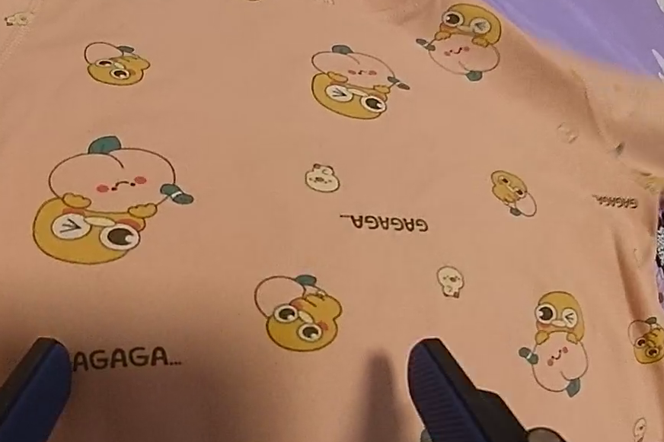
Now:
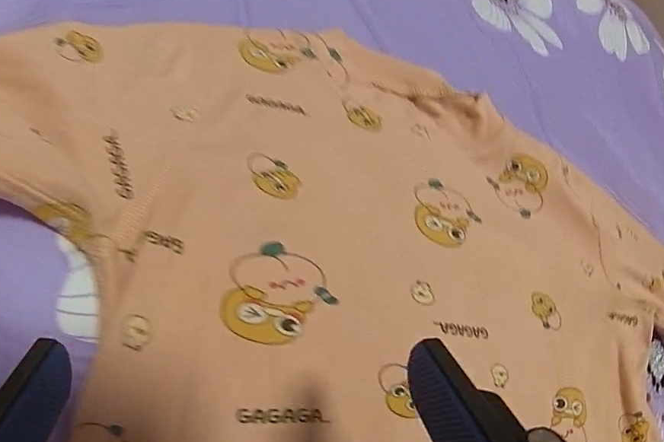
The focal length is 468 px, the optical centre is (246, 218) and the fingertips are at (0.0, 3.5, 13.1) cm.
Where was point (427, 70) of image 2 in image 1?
out of view
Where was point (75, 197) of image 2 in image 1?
out of view
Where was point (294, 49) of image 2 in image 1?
out of view
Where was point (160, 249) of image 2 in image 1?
out of view
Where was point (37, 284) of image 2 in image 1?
out of view
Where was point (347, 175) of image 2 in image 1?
[215, 50]
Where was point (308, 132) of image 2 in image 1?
[168, 12]
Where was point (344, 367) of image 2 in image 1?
[202, 287]
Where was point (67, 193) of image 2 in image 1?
out of view
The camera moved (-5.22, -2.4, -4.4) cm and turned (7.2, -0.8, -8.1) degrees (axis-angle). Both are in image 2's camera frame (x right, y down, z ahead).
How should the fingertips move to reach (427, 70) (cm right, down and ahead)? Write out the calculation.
Match in image 1: out of view, so can't triangulate
Depth by eye ≈ 29.6 cm
Right of the camera ≈ 12.6 cm
Down from the camera ≈ -10.3 cm
Offset = (right, down, depth) − fingertips = (12.6, -10.3, 29.6) − (0.0, 3.5, 13.1) = (12.6, -13.8, 16.5) cm
Between the fingers? no
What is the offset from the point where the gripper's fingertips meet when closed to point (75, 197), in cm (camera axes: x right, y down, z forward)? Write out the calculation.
Match in image 1: out of view, so can't triangulate
Depth by eye ≈ 16.3 cm
Right of the camera ≈ -6.2 cm
Down from the camera ≈ -0.8 cm
Offset = (right, down, depth) − fingertips = (-6.2, -0.8, 16.3) − (0.0, 3.5, 13.1) = (-6.2, -4.3, 3.2) cm
Between the fingers? no
